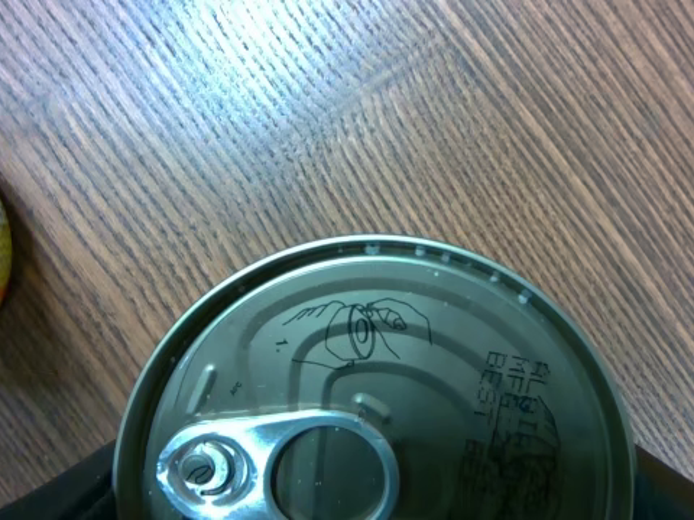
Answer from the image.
Ranking the spot at (313,354) and the spot at (73,175) by depth, the farther comes out as the spot at (73,175).
Along the camera's viewing axis, the spot at (181,236) is 10.1 centimeters out.
Looking through the camera, the spot at (114,114) is about 10.0 centimeters away.
